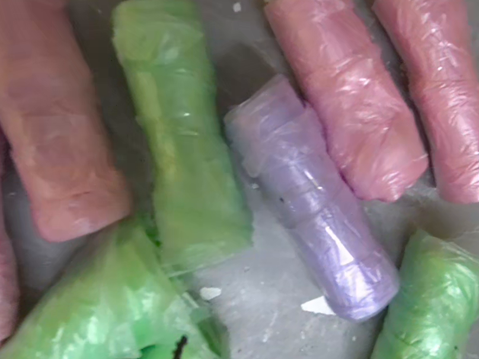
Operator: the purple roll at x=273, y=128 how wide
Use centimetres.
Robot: 3.3cm
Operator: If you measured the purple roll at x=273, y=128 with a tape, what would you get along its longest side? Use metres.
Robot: 0.106m
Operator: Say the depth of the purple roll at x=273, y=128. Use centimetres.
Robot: 16.5cm
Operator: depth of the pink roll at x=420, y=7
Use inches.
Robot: 6.8in
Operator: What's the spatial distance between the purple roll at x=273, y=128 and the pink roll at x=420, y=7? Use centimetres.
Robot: 8.1cm
